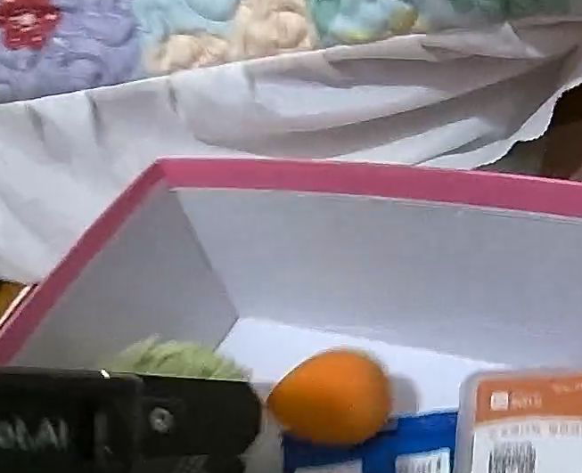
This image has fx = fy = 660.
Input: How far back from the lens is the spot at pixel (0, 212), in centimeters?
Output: 43.3 cm from the camera.
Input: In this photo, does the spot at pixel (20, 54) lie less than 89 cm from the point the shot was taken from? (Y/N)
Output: Y
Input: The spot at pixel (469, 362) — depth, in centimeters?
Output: About 29.5 cm from the camera.
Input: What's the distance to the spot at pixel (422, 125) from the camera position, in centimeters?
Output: It's roughly 35.4 cm from the lens.
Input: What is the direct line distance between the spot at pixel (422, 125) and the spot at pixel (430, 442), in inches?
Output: The distance is about 6.9 in.
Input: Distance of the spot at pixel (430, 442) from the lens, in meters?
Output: 0.252 m from the camera.
